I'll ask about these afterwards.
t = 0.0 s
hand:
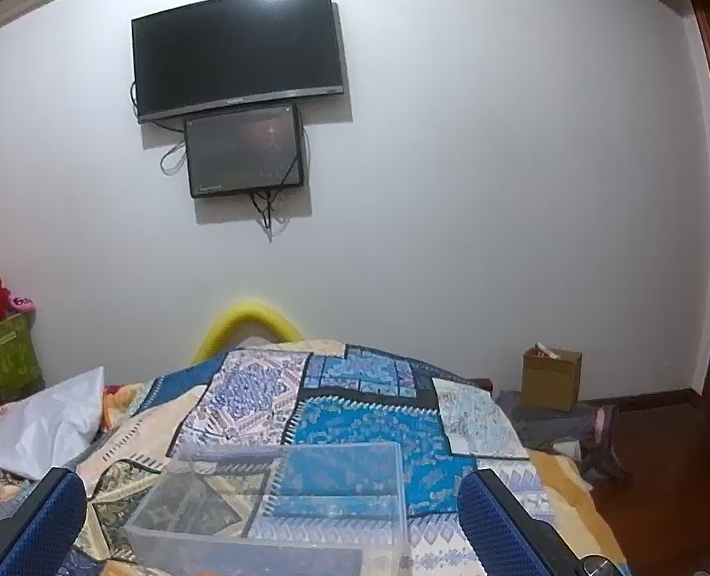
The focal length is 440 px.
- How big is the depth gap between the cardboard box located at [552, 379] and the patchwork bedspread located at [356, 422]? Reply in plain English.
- 2.4 feet.
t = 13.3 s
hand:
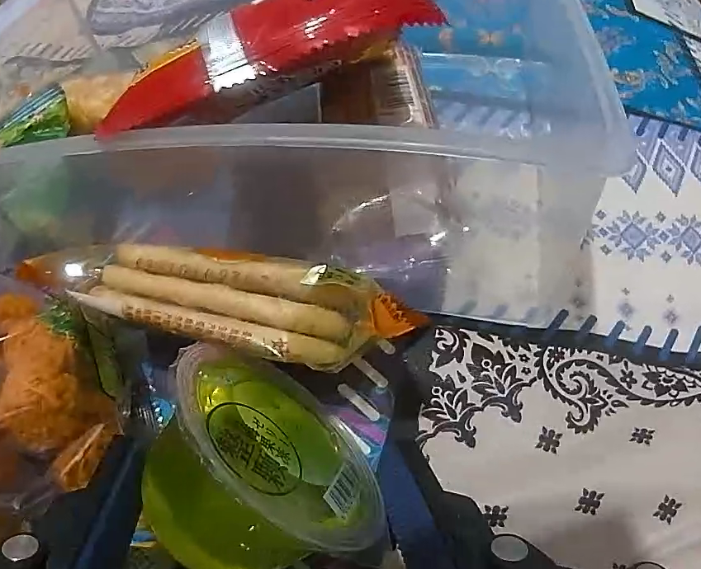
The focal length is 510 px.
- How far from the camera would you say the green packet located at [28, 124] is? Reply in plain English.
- Looks like 0.5 feet.
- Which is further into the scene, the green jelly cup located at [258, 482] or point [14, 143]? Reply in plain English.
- Point [14, 143], by depth.
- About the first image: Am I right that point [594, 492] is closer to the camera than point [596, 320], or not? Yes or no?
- Yes.
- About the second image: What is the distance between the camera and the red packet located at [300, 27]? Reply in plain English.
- It's 0.4 feet away.
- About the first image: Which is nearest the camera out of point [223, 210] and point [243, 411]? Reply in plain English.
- Point [243, 411] is in front.
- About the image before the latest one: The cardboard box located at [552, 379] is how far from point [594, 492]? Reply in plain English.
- About 1.4 feet apart.
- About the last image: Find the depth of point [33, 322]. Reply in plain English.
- It's about 0.4 feet away.
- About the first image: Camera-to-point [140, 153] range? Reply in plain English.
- Roughly 4.8 feet.
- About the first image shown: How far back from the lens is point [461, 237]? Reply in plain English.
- About 5.1 feet from the camera.
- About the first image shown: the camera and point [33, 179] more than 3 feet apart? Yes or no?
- Yes.
